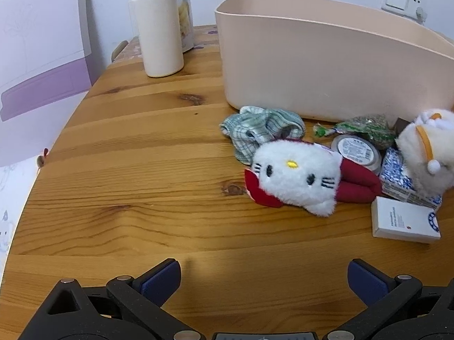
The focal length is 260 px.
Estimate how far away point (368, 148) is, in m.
0.226
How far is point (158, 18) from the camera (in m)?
0.271
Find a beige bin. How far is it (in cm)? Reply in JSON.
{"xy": [322, 59], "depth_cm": 20.7}
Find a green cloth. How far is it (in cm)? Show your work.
Location: (254, 127)
Endpoints: (232, 142), (292, 112)
Size in the image = √((292 − 232)² + (142 − 112)²) = 67 px
True size ≈ 5.3 cm
Depth = focal length × true size / size in the image = 260 × 5.3 / 67 = 20.6 cm
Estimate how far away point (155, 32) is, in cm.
28.7
